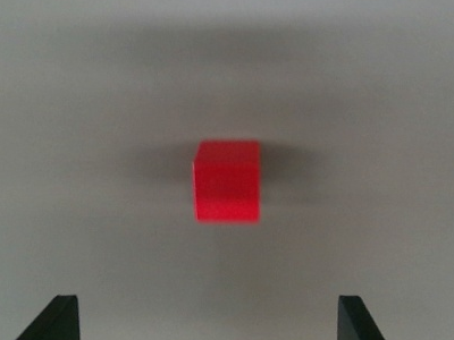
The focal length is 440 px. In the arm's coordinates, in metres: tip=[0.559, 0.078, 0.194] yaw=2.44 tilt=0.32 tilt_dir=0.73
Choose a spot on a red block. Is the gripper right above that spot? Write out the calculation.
Red block: pixel (225, 163)
Going straight down, the gripper lands at: (234, 120)
Error right in the picture ≈ -0.005 m
Error up in the picture ≈ -0.013 m
Picture right, in the arm's axes = (cos(yaw), sin(yaw)) = (cos(2.44), sin(2.44)) = (-0.764, 0.645)
Picture up, in the arm's axes = (-sin(yaw), cos(yaw)) = (-0.645, -0.764)
Move = error right * picture right + error up * picture up = -0.005 * (-0.764, 0.645) + (-0.013) * (-0.645, -0.764) = (0.012, 0.007) m
Goal = tip + move = (0.559, 0.078) + (0.012, 0.007) = (0.571, 0.085) m
Distance to move = sqrt(0.012^2 + 0.007^2) = 0.014 m
Lined up (within 0.02 m)? 0.014 < 0.02, so yes
